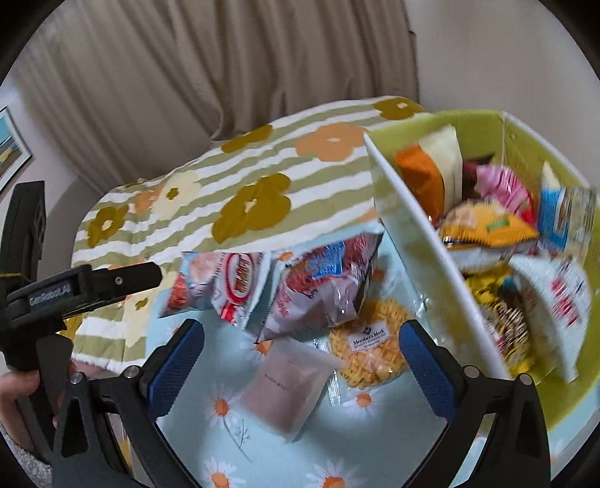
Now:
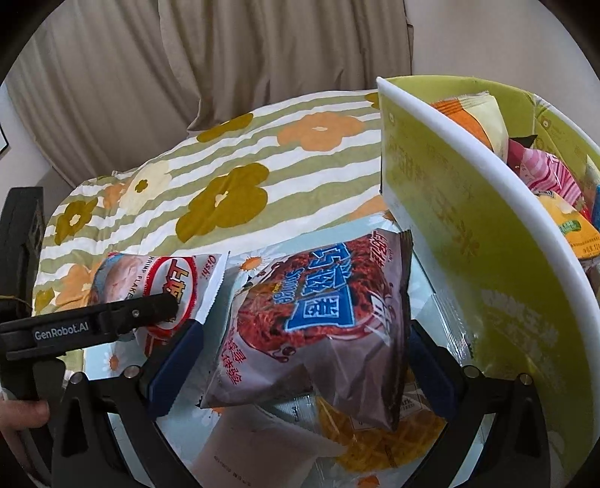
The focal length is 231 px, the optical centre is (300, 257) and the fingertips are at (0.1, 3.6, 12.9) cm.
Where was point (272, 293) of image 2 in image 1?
[304, 267]
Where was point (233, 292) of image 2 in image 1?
[276, 274]
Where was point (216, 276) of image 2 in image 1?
[264, 263]
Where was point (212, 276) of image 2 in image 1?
[261, 266]
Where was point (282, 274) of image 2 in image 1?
[309, 258]
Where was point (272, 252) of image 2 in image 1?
[300, 248]
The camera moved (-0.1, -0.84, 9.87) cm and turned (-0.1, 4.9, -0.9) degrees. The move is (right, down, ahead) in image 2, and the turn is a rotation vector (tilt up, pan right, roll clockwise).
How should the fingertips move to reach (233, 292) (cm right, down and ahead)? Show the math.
In image 1: (276, 274)
Lens distortion: small
Without the rotation = (276, 274) rotated by (0.1, -4.9, 0.9) degrees = (256, 273)
Disparity in x = 256 - 233 = 23 px
Pixels from centre = 256 - 300 = -44 px
Depth = (focal length * move right - pixels from centre * move ahead) / disparity = (231 * (-0.1) - (-44) * 9.87) / 23 = (-23.1 - (-434.28)) / 23 = 411.18 / 23 = 17.9 cm
Right of the camera: about -5.4 cm
Down from the camera: about 2.8 cm
From the fingertips = (right, down, depth) - fingertips = (-5.4, 2.8, 17.9) - (0.1, 3.6, 12.9) = (-5.5, -0.8, 5.0) cm
Between the fingers? no
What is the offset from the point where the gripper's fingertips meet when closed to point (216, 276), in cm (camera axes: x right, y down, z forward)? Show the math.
In image 1: (264, 263)
Lens distortion: too large to triangulate
Depth: about 16.7 cm
Right of the camera: about -6.4 cm
Down from the camera: about 1.5 cm
From the fingertips = (right, down, depth) - fingertips = (-6.4, 1.5, 16.7) - (0.1, 3.6, 12.9) = (-6.5, -2.1, 3.8) cm
Between the fingers? no
